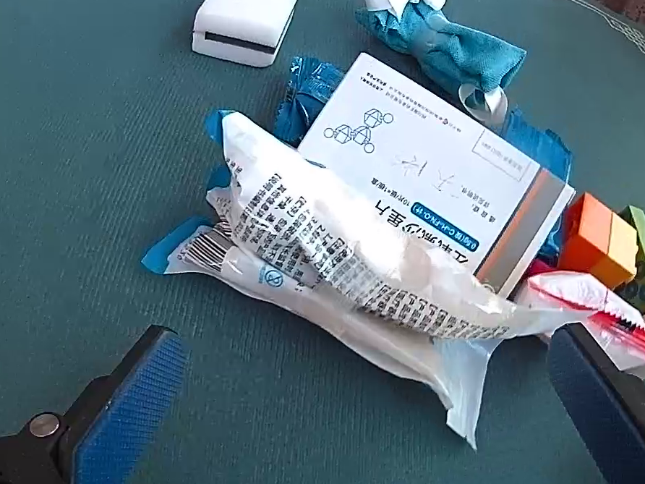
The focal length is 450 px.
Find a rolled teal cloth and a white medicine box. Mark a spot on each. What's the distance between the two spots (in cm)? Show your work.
Rolled teal cloth: pixel (440, 38), depth: about 24.9 cm
White medicine box: pixel (425, 161), depth: about 16.7 cm
Offset in the image plane: about 8.3 cm
Depth offset = 24.9 - 16.7 = 8.2 cm
Total distance = sqrt(offset in the image plane^2 + depth offset^2) = sqrt(8.3^2 + 8.2^2) = 11.7 cm
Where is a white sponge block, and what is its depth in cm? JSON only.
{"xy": [248, 17], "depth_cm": 20.9}
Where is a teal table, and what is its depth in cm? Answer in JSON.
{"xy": [6, 197], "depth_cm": 13.7}
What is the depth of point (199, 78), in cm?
20.9
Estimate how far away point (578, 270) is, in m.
0.195
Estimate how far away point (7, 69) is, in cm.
17.1
